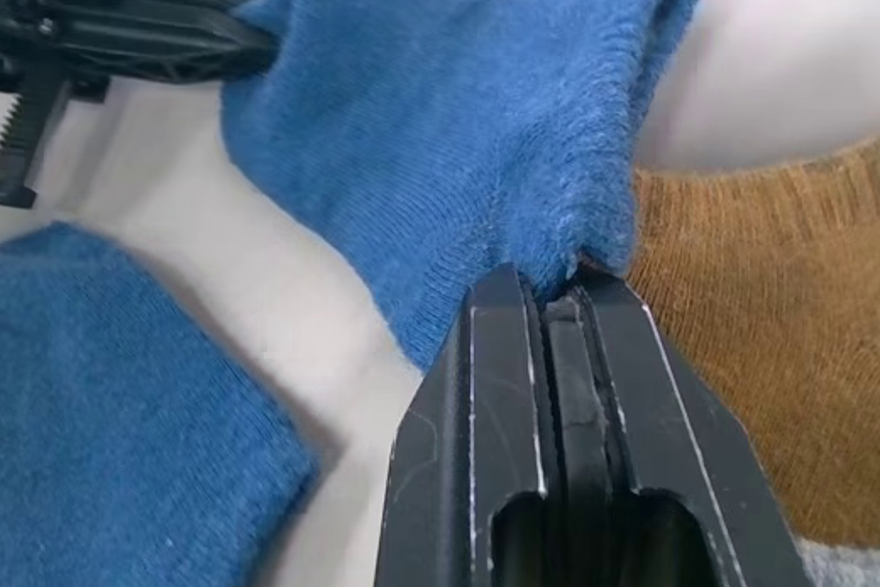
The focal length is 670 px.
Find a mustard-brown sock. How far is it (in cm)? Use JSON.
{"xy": [833, 337], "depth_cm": 10.8}
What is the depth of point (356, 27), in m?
0.170
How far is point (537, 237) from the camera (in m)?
0.098
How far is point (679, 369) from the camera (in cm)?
6.8
